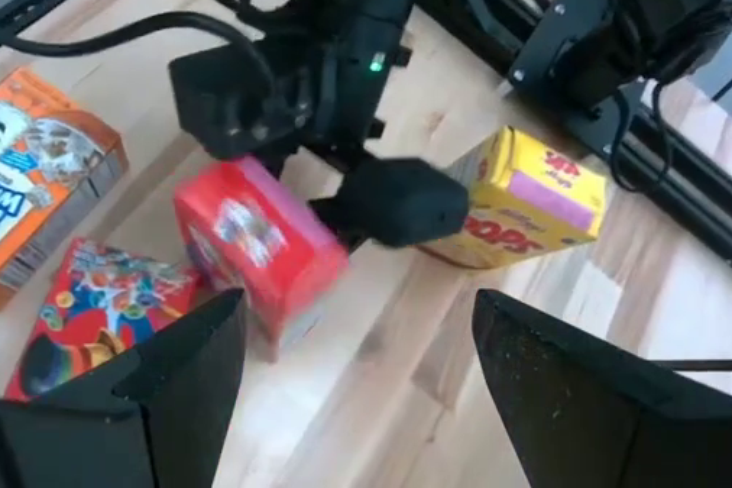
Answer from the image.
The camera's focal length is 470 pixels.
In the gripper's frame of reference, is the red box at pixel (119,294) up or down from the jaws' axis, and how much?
down 0.066 meters
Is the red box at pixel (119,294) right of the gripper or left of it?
left
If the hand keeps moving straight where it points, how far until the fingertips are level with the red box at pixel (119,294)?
0.130 meters
